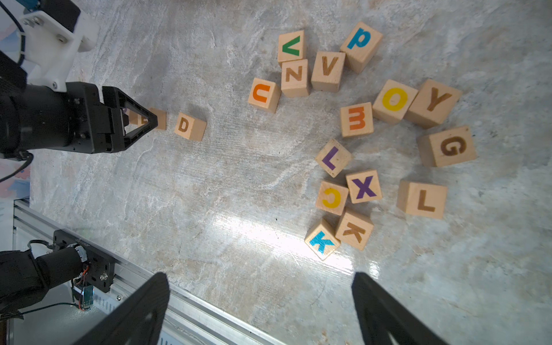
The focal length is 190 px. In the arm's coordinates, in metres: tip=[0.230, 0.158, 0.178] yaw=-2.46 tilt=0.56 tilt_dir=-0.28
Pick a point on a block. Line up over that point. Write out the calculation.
Block: pixel (447, 147)
Going straight down, the gripper lands at: (308, 212)
Gap right in the image ~ 0.129 m
Gap up in the image ~ 0.072 m
Image right, in the arm's axes = (cos(yaw), sin(yaw)) = (cos(-2.46), sin(-2.46)) = (-0.777, -0.630)
Image up, in the arm's axes = (-sin(yaw), cos(yaw)) = (0.630, -0.777)
Move = gap right * image right + gap up * image up = 0.129 * (-0.777, -0.630) + 0.072 * (0.630, -0.777) = (-0.055, -0.137) m
New position = tip + move = (0.230, 0.158) + (-0.055, -0.137) = (0.175, 0.021) m
Length of the move = sqrt((-0.055)**2 + (-0.137)**2) = 0.148 m
Lined up already (within 0.02 m)? 0.148 >= 0.02, so no
